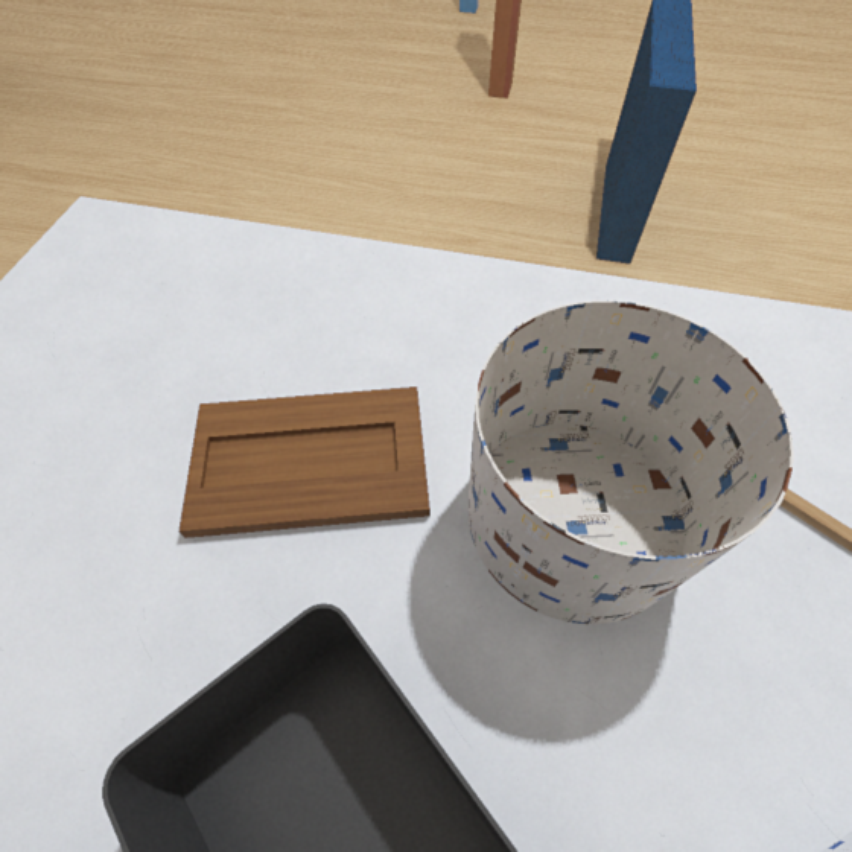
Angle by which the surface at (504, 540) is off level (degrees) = 89°
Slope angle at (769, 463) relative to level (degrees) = 89°
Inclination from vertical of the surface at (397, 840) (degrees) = 90°
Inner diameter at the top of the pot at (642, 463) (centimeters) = 17 cm
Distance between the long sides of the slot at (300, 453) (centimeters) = 5 cm
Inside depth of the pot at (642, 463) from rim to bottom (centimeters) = 14 cm
